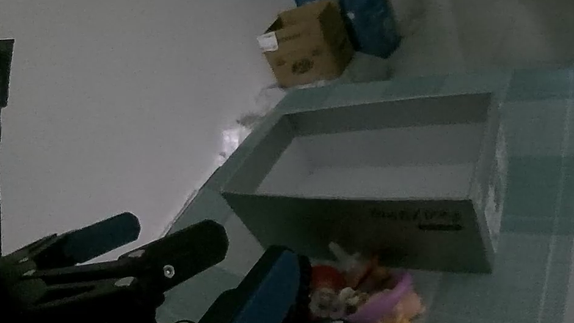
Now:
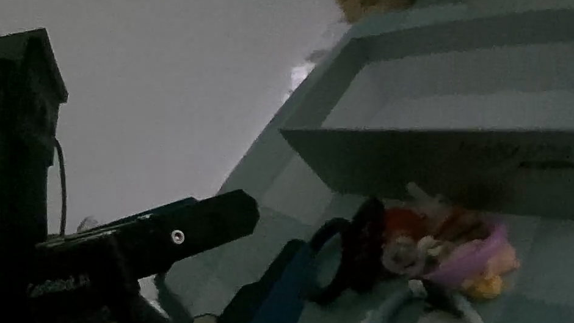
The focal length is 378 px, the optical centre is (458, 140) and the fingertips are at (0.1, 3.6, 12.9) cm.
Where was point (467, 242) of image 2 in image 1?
[379, 291]
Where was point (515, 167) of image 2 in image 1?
[415, 230]
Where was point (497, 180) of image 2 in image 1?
[402, 240]
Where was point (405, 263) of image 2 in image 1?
[329, 310]
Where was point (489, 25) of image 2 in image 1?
[399, 107]
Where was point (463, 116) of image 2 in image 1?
[378, 187]
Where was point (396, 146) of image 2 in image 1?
[319, 211]
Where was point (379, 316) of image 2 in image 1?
out of view
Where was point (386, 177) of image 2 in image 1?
[311, 237]
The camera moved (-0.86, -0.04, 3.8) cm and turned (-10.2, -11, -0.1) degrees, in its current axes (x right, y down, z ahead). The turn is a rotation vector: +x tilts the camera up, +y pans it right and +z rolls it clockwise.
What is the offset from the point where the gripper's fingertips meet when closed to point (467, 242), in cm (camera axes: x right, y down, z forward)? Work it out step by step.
In image 1: (379, 291)
Lens distortion: too large to triangulate
Estimated depth ~ 17.9 cm
Right of the camera = (x - centre x) * depth / focal length = (467 - 458) * 17.9 / 378 = 0.4 cm
Down from the camera = (y - centre y) * depth / focal length = (242 - 140) * 17.9 / 378 = 4.8 cm
Offset = (right, down, depth) - fingertips = (0.4, 4.8, 17.9) - (0.1, 3.6, 12.9) = (0.3, 1.2, 5.0) cm
Is that point where the fingertips would close? no
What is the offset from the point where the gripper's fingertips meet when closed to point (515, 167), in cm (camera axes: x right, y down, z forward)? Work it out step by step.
In image 1: (415, 230)
Lens distortion: small
With the camera's turn undone = (415, 230) rotated by (10.2, 11, 0.1) degrees = (488, 161)
Shift in x = 488 - 515 = -27 px
Pixels from centre = 488 - 458 = 30 px
Depth = (focal length * move right - pixels from centre * move ahead) / shift = (378 * (-0.86) - 30 * 3.8) / (-27) = (-325.08 - 114) / (-27) = -439.08 / (-27) = 16.3 cm
Right of the camera = (x - centre x) * depth / focal length = (515 - 458) * 16.3 / 378 = 2.5 cm
Down from the camera = (y - centre y) * depth / focal length = (167 - 140) * 16.3 / 378 = 1.2 cm
Offset = (right, down, depth) - fingertips = (2.5, 1.2, 16.3) - (0.1, 3.6, 12.9) = (2.4, -2.4, 3.4) cm
Is that point where the fingertips would close? no
